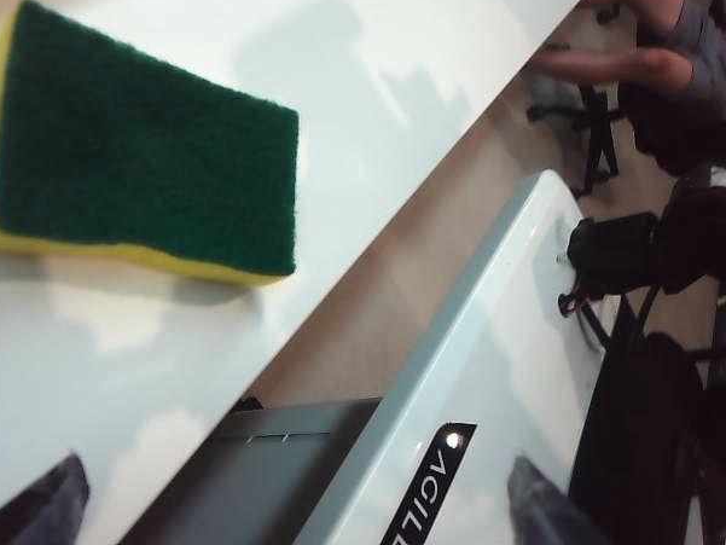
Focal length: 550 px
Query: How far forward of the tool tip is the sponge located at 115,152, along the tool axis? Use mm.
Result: Around 98 mm to go.
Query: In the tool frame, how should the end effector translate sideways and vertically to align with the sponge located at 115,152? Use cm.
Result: It's 6.4 cm left and 2.5 cm up.
